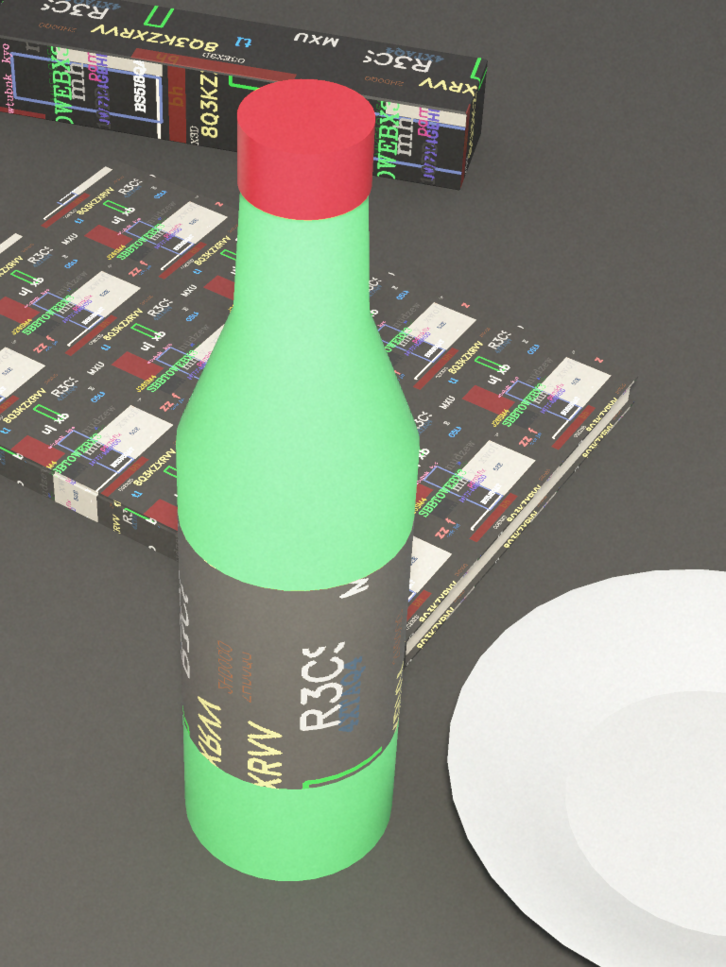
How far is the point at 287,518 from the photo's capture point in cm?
50.2

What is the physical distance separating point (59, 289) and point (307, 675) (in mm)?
278

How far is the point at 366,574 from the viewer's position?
522 millimetres

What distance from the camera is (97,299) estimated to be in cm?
76.7

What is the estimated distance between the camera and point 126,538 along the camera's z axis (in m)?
0.694

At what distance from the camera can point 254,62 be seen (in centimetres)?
84.6

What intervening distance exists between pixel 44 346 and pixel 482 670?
0.215 m

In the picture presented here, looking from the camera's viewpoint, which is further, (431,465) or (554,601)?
(431,465)

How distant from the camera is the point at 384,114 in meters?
0.834

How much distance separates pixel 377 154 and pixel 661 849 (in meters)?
0.348

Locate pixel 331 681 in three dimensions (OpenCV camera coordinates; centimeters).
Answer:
(-0.8, 5.0, 54.2)

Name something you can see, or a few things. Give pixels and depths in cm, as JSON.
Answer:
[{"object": "bottle", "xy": [296, 511], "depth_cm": 50.1}]

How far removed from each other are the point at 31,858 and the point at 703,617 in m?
0.217

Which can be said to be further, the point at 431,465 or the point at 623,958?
the point at 431,465

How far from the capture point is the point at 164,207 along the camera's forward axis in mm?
811

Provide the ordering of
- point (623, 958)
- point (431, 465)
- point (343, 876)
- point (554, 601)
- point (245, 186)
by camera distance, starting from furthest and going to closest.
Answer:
1. point (431, 465)
2. point (554, 601)
3. point (343, 876)
4. point (623, 958)
5. point (245, 186)

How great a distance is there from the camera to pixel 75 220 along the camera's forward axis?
0.802 m

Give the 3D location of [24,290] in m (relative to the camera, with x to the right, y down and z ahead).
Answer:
(-0.122, -0.070, 0.769)
